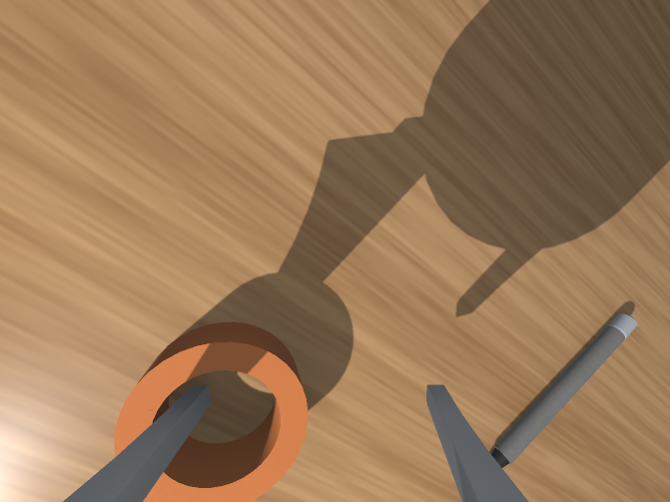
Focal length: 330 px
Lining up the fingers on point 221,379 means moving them 3.2 centimetres left and 0.2 centimetres up.
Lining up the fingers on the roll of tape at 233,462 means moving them 2.5 centimetres left and 1.9 centimetres down.
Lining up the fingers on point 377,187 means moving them 1.9 centimetres right and 6.3 centimetres up.
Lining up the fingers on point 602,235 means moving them 12.4 centimetres right and 4.3 centimetres up.
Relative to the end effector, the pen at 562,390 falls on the right.
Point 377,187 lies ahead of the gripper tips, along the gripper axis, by 2.5 centimetres.
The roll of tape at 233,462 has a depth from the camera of 9.7 centimetres.
